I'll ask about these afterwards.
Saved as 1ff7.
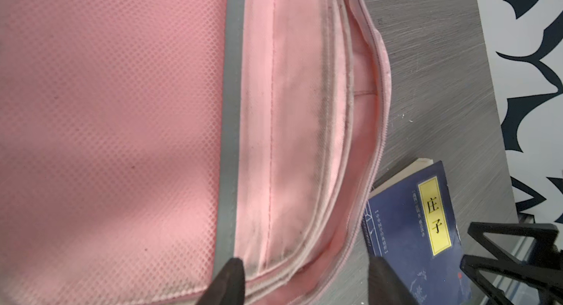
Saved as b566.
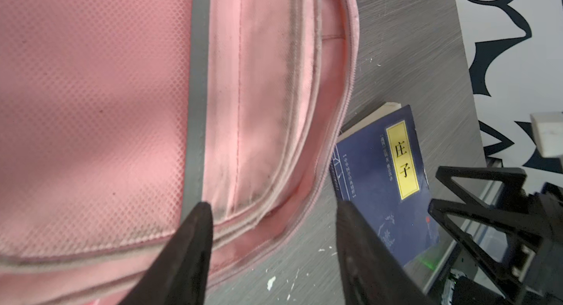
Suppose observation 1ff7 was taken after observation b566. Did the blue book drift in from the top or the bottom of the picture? the top
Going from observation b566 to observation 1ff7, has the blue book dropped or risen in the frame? dropped
